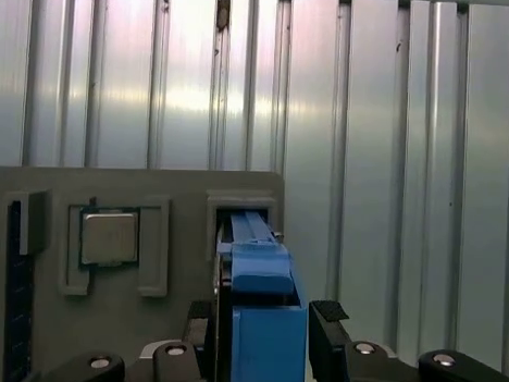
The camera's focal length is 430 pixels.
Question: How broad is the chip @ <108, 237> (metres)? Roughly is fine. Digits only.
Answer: 0.03

